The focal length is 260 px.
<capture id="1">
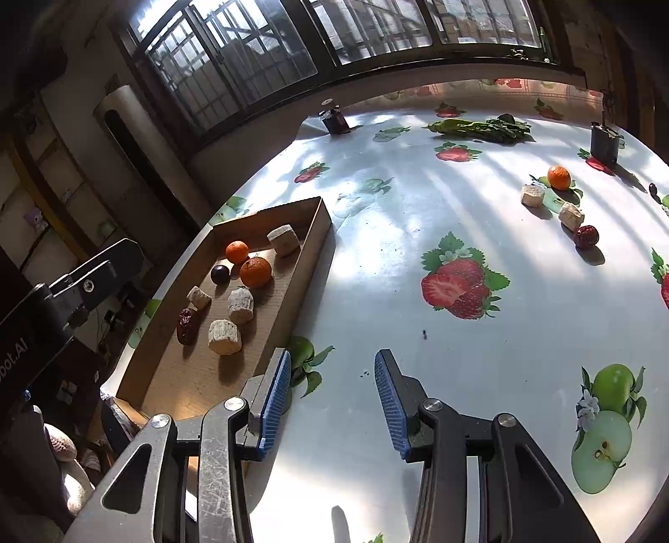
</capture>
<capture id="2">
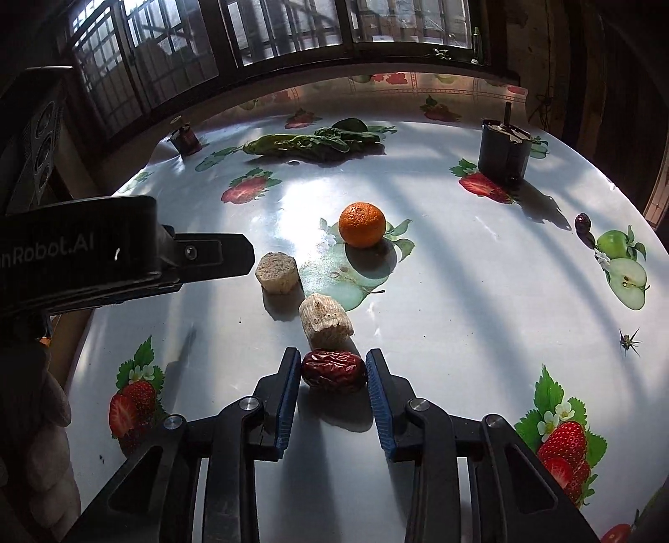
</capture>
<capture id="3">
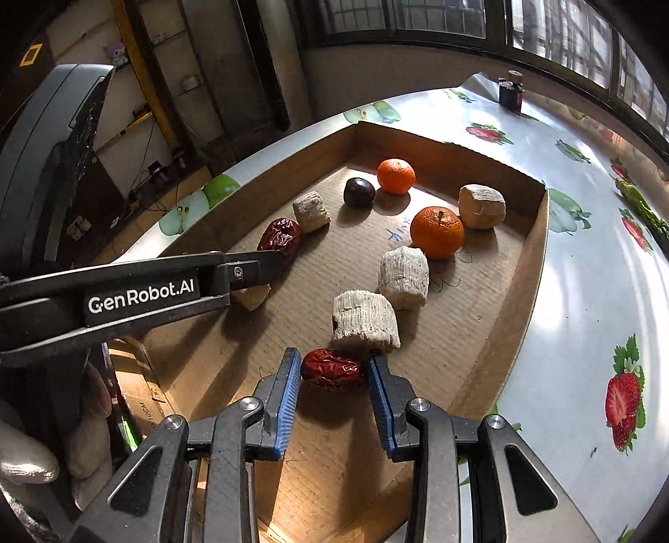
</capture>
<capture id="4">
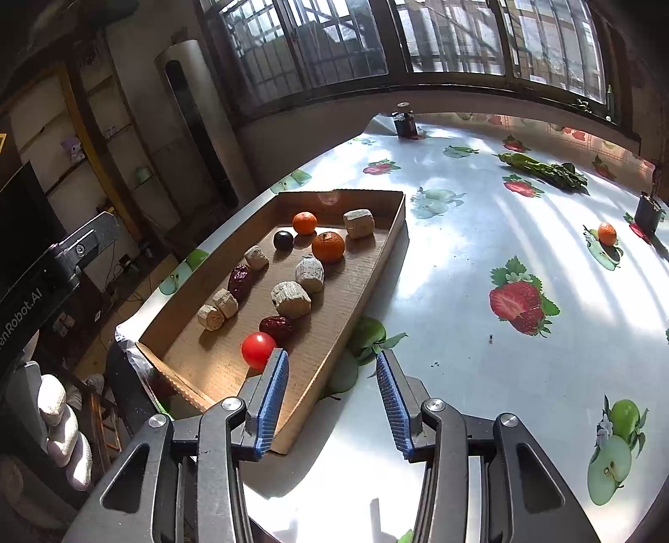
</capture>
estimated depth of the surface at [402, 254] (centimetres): 27
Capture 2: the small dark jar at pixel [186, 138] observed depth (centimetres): 45
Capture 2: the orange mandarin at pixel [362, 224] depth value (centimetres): 16
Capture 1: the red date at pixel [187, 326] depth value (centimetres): 26
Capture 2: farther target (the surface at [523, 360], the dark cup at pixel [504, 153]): dark cup at pixel [504, 153]
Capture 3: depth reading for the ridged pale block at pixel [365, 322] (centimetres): 11
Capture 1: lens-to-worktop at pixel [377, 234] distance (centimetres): 26
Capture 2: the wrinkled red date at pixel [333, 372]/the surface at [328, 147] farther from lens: surface at [328, 147]
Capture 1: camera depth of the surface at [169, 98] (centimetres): 132
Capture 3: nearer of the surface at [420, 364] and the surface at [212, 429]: surface at [212, 429]
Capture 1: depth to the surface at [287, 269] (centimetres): 28
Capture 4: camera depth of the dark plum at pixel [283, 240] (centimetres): 31
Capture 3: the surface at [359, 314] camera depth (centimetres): 11
